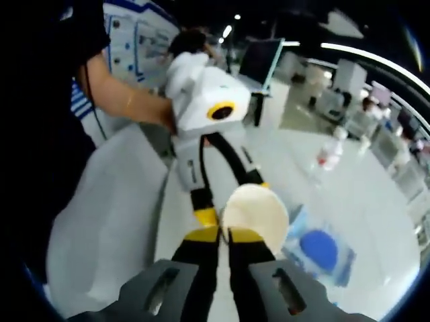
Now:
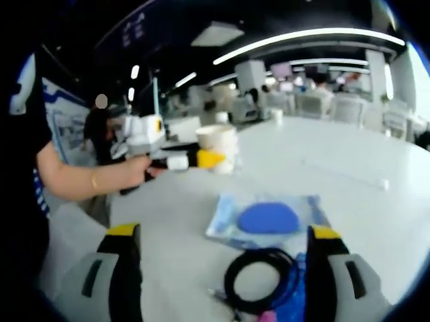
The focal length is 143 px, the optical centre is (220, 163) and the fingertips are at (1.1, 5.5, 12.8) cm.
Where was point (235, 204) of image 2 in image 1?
[306, 222]
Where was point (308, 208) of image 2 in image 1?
[345, 259]
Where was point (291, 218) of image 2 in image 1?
[333, 260]
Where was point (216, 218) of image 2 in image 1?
[291, 227]
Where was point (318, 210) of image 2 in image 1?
[349, 266]
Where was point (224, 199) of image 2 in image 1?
[302, 211]
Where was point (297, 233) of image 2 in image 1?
[329, 274]
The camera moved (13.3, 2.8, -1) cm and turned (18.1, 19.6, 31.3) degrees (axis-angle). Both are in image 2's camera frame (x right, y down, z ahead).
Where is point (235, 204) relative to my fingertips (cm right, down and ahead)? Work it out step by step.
In image 1: (306, 222)
Lens distortion: too large to triangulate
Depth ~ 28.9 cm
Right of the camera ~ 3.1 cm
Down from the camera ~ 8.6 cm
From the fingertips = (right, down, depth) - fingertips = (3.1, 8.6, 28.9) - (1.1, 5.5, 12.8) = (2.0, 3.1, 16.1) cm
If I closed now, would that point be between the fingertips? no
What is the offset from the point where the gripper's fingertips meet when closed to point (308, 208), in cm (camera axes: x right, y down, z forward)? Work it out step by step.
In image 1: (345, 259)
Lens distortion: too large to triangulate
Depth ~ 22.3 cm
Right of the camera ~ 16.3 cm
Down from the camera ~ 8.5 cm
From the fingertips = (right, down, depth) - fingertips = (16.3, 8.5, 22.3) - (1.1, 5.5, 12.8) = (15.2, 3.0, 9.5) cm
If I closed now, would that point be between the fingertips? no
